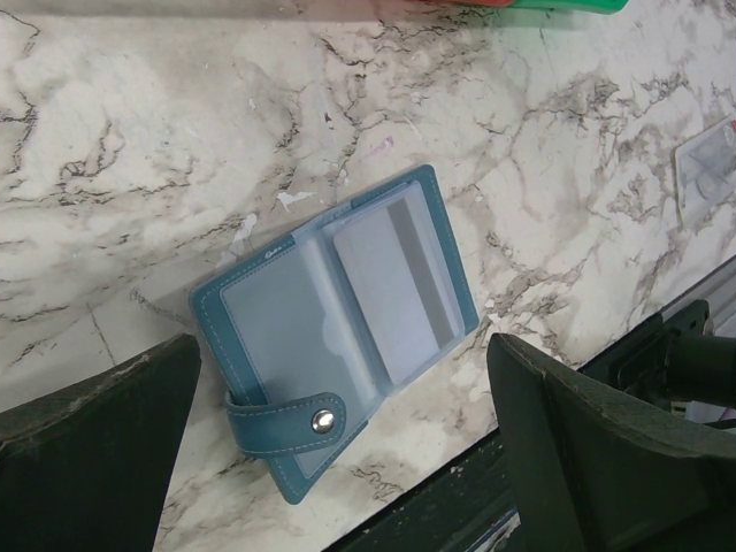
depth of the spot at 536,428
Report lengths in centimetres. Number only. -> 10.8
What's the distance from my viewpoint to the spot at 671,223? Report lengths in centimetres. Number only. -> 47.8
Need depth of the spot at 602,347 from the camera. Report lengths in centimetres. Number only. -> 41.0
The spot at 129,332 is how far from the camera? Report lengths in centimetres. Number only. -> 19.2
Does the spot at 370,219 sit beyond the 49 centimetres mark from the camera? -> no
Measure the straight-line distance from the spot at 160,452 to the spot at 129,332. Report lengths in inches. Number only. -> 3.4
